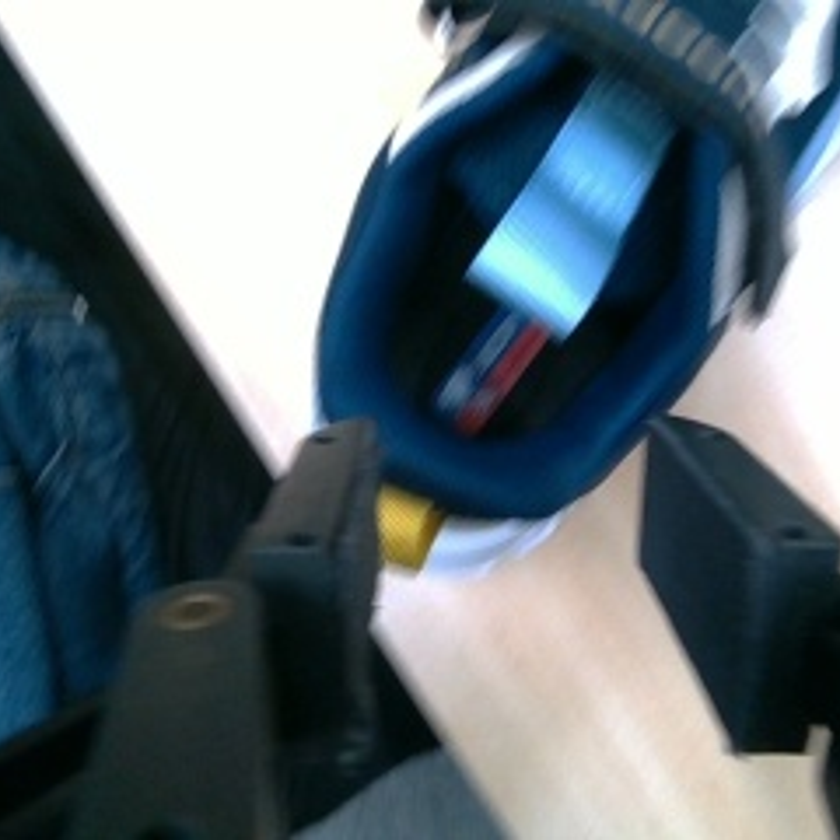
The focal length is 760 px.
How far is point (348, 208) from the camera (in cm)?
22.7
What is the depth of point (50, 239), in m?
0.278
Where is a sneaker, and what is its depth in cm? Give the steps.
Position in the image: (593, 173)
Endpoints: (364, 181), (729, 315)
Apparent size = √((729 − 364)² + (315 − 181)²) = 389 px
Physical size ≈ 7.7 cm
Depth = focal length × physical size / apparent size = 760 × 7.7 / 389 = 15.0 cm
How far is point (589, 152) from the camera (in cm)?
14.2
